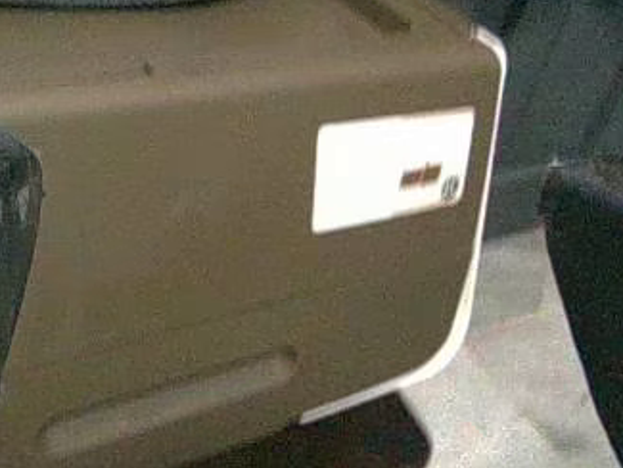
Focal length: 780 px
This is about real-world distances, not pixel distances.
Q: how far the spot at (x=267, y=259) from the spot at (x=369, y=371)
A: 4.6 inches
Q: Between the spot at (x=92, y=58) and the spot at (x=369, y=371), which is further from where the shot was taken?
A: the spot at (x=369, y=371)
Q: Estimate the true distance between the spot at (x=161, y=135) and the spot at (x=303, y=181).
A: 3.1 inches
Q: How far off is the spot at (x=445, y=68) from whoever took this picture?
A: 15.4 inches
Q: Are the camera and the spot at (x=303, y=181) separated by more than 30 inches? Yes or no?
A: no
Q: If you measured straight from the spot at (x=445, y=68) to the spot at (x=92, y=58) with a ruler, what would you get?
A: 6.8 inches
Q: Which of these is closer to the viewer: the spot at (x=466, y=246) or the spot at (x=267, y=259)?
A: the spot at (x=267, y=259)
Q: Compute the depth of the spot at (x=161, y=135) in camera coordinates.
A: 12.3 inches
